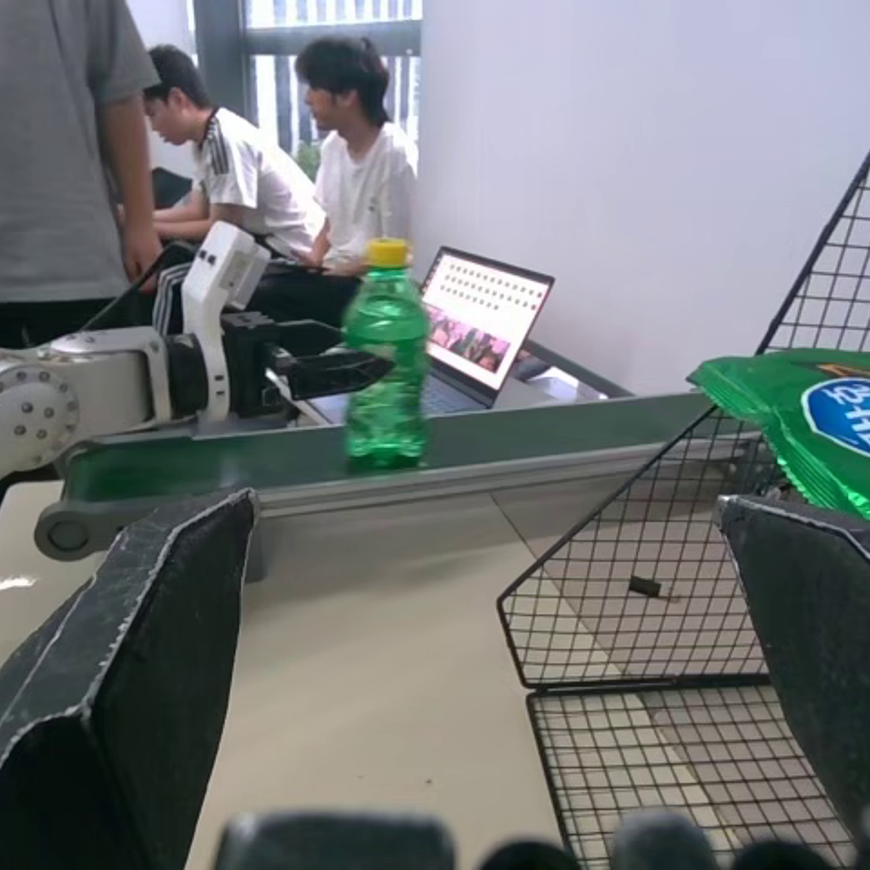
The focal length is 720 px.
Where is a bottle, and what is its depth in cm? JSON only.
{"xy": [388, 325], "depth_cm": 45.5}
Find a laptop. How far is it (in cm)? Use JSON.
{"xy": [484, 303], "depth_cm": 115.0}
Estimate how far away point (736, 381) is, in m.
0.264
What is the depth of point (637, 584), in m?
0.490
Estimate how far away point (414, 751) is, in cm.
36.0
